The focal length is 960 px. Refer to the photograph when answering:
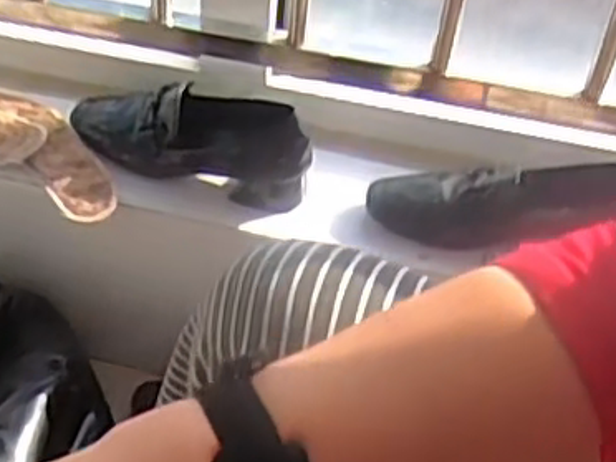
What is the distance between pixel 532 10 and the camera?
41.37 inches

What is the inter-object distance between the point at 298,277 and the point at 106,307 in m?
0.61

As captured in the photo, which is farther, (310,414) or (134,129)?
(134,129)

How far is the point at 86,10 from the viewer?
916 mm

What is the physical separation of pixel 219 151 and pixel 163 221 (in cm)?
8.7

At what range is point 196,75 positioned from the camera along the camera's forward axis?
40.35 inches

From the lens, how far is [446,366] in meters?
0.36

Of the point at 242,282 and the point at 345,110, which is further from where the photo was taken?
the point at 345,110

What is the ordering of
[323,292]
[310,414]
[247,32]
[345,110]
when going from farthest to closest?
[345,110] → [247,32] → [323,292] → [310,414]

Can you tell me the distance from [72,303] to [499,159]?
0.47 m

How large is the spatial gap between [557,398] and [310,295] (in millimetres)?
118

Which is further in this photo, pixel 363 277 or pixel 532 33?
pixel 532 33

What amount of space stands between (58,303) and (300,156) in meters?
0.32

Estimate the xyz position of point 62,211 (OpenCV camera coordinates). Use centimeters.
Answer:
(-23.9, -2.0, 91.8)

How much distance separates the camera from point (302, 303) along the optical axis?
17.14 inches

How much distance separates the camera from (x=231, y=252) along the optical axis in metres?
0.93

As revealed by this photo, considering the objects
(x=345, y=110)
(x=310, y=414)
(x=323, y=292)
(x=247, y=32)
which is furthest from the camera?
(x=345, y=110)

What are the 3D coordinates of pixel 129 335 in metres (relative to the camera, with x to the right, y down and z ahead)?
(-0.194, 0.114, 1.035)

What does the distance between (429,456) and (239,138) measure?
1.979ft

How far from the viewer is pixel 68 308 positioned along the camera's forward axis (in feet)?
3.35

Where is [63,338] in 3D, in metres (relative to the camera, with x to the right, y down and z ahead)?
(-0.259, 0.114, 0.998)

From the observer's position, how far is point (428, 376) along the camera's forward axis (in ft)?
1.18

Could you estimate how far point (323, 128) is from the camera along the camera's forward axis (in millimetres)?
991
